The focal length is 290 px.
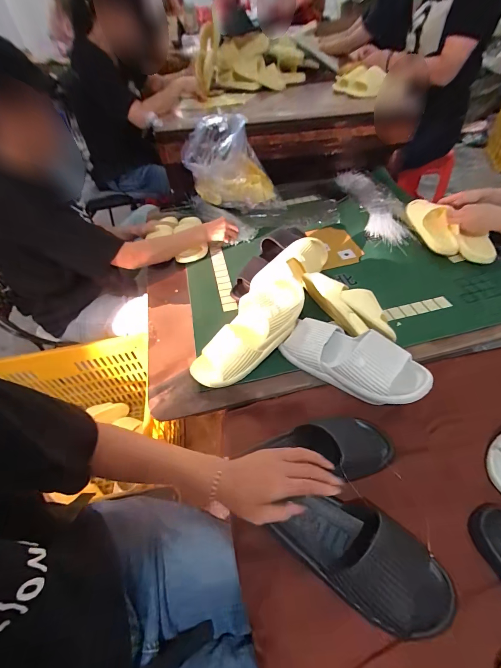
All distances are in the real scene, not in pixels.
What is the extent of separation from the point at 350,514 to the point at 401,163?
141.6 centimetres

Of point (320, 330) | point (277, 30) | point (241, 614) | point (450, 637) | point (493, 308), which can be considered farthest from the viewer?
point (277, 30)

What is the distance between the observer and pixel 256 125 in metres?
1.061

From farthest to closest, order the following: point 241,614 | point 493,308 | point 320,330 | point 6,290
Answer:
point 6,290 → point 493,308 → point 320,330 → point 241,614

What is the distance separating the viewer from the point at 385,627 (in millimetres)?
366

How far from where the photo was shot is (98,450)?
38.9 cm

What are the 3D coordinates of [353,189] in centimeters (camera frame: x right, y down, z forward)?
(39.1, -55.0, 110.9)

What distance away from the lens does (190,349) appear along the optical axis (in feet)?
2.233

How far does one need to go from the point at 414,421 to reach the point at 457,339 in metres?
0.247

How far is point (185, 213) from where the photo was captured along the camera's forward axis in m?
1.113

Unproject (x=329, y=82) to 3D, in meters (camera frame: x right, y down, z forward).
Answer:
(0.353, -1.122, 1.296)

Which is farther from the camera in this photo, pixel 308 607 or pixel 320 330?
pixel 320 330

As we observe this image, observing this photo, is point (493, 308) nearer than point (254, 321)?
No

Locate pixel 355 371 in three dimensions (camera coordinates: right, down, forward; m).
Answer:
(0.192, 0.069, 0.534)

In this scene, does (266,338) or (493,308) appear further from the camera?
(493,308)

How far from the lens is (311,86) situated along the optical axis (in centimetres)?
132.5

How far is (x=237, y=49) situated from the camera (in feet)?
4.239

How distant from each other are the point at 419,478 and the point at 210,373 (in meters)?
0.423

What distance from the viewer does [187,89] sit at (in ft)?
3.919

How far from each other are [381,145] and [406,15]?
157.8 centimetres

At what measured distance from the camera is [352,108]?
3.541ft

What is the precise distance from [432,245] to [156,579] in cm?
101.5

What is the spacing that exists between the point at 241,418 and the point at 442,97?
4.132 ft
